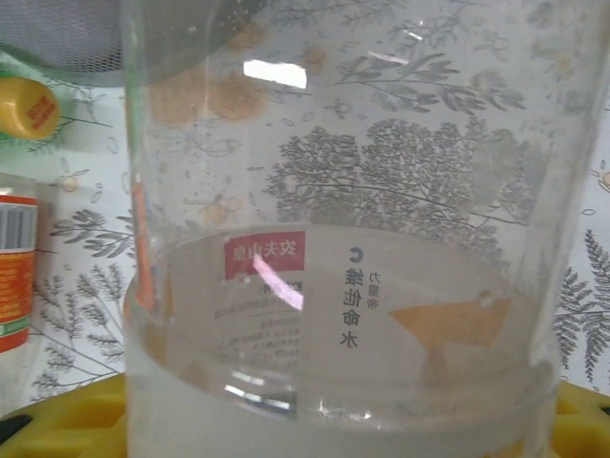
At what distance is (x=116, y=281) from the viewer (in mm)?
210

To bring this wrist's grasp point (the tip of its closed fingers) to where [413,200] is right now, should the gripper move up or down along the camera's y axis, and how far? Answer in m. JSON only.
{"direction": "up", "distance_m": 0.051}

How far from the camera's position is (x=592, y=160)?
199mm

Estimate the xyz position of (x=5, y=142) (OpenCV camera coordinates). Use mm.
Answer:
(-183, -52, 222)

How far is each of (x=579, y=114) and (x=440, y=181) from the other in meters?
0.09

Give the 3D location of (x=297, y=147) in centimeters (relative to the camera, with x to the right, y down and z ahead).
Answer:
(-0.6, -4.6, 21.1)

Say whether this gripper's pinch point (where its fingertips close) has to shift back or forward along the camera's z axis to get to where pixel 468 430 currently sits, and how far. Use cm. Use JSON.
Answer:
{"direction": "back", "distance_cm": 3.6}

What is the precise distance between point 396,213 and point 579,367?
12.2cm

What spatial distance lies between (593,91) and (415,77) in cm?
9.7

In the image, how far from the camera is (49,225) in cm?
21.6

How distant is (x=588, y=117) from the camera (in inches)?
7.93

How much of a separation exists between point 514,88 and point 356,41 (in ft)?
0.30

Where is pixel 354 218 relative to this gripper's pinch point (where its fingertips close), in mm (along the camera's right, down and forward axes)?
(24, -41, 112)

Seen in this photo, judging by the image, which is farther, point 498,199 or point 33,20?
point 498,199

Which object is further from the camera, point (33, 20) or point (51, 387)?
point (51, 387)

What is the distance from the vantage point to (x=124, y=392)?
2.78 inches

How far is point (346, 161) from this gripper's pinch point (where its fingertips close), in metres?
0.14

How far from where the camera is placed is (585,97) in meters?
0.20

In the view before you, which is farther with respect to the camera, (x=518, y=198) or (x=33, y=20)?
(x=518, y=198)

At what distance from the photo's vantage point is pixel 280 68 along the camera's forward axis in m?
0.22

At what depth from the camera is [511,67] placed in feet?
0.68

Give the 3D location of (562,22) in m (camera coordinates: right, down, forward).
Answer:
(0.144, -0.116, 0.208)

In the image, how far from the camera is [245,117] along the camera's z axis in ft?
0.70

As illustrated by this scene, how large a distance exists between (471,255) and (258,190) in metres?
0.12

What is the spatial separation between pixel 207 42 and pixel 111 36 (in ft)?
0.19
